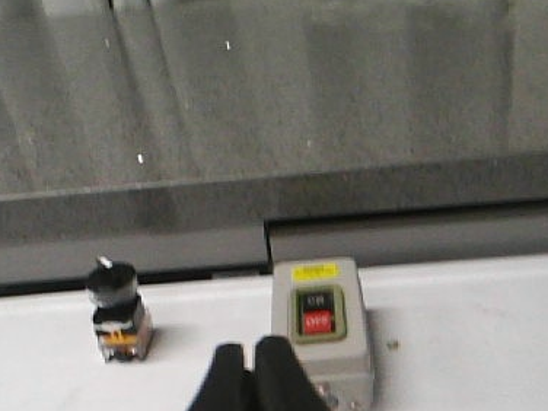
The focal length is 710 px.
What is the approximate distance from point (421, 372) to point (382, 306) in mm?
70

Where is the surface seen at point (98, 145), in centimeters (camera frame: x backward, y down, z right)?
(-59.4, -5.1, -14.7)

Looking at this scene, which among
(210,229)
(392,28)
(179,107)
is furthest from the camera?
(392,28)

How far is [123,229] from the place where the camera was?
0.534m

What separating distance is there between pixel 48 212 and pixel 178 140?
11.9 centimetres

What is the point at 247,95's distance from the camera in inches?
25.80

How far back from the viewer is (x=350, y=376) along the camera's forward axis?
0.410 meters

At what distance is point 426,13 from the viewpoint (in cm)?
82.9

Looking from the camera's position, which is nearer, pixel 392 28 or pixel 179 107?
pixel 179 107

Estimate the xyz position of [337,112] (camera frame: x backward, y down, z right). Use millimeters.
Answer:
(-594, -77, 53)

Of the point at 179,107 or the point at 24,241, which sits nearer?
the point at 24,241

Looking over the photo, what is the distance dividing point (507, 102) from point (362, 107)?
11.4 centimetres

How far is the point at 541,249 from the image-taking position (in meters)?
0.546

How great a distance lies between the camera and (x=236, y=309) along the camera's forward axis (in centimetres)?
53.0

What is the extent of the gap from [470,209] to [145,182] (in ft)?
0.787

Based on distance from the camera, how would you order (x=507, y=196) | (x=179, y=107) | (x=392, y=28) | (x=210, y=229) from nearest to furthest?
(x=507, y=196) < (x=210, y=229) < (x=179, y=107) < (x=392, y=28)

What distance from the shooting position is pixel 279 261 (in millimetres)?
564

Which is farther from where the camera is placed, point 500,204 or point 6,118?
point 6,118

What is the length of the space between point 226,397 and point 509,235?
483 mm

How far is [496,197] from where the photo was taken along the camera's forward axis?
0.510 meters

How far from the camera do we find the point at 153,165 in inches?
21.49

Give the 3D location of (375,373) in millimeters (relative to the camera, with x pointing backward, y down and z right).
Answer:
(-457, 107, 64)

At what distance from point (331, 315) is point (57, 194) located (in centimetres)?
22.5
